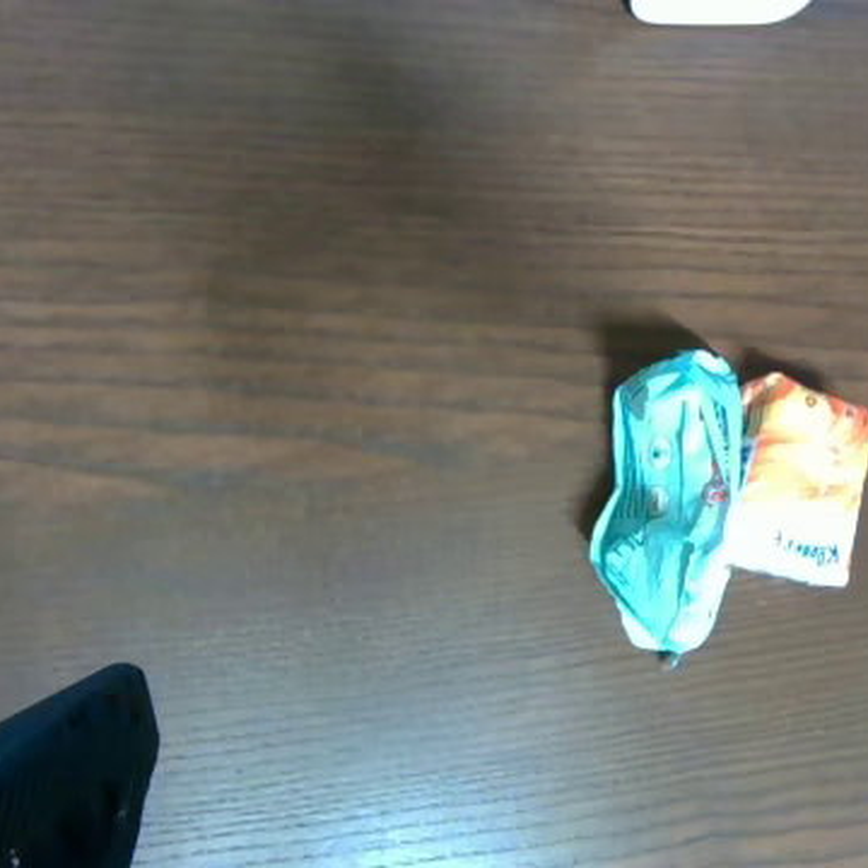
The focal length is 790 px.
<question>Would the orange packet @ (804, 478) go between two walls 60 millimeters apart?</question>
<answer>yes</answer>
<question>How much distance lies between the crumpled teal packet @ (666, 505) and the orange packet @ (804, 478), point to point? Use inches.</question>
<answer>It's about 2.2 inches.</answer>
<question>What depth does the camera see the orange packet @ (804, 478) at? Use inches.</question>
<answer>Looks like 11.7 inches.</answer>
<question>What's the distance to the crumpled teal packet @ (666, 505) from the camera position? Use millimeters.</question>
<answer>Approximately 291 millimeters.</answer>
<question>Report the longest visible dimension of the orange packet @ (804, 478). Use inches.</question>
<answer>2.8 inches or so.</answer>
